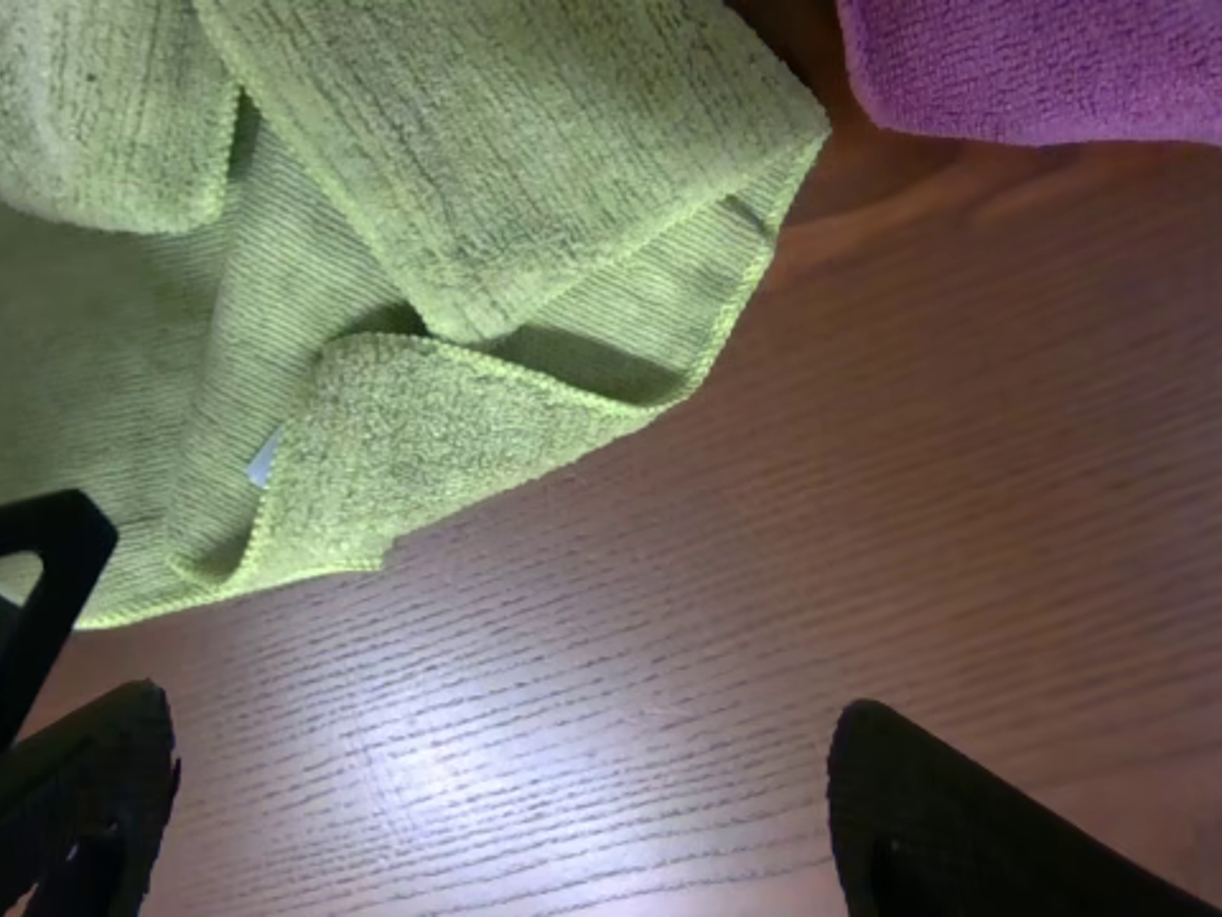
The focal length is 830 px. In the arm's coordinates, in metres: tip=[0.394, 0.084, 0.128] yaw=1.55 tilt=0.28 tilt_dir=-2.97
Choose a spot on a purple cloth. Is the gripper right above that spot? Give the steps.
Purple cloth: pixel (1011, 72)
Going straight down, the gripper lands at: (528, 504)
Gap right in the picture ≈ 0.091 m
Gap up in the picture ≈ 0.096 m
Picture right, in the arm's axes = (cos(yaw), sin(yaw)) = (cos(1.55), sin(1.55)) = (0.021, 1.000)
Picture up, in the arm's axes = (-sin(yaw), cos(yaw)) = (-1.000, 0.021)
Move = gap right × picture right + gap up × picture up = 0.091 × (0.021, 1.000) + 0.096 × (-1.000, 0.021) = (-0.094, 0.093) m
New position = tip + move = (0.394, 0.084) + (-0.094, 0.093) = (0.300, 0.177) m
Length of the move = √((-0.094)² + 0.093²) = 0.132 m
Lined up (within 0.02 m)? 0.132 ≥ 0.02, so no
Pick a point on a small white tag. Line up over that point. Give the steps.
Small white tag: pixel (260, 462)
Going straight down, the gripper lands at: (528, 504)
Gap right in the picture ≈ -0.068 m
Gap up in the picture ≈ 0.014 m
Picture right, in the arm's axes = (cos(yaw), sin(yaw)) = (cos(1.55), sin(1.55)) = (0.021, 1.000)
Picture up, in the arm's axes = (-sin(yaw), cos(yaw)) = (-1.000, 0.021)
Move = gap right × picture right + gap up × picture up = -0.068 × (0.021, 1.000) + 0.014 × (-1.000, 0.021) = (-0.015, -0.068) m
New position = tip + move = (0.394, 0.084) + (-0.015, -0.068) = (0.379, 0.016) m
Length of the move = √((-0.015)² + (-0.068)²) = 0.070 m
Already lined up (within 0.02 m)? 0.070 ≥ 0.02, so no
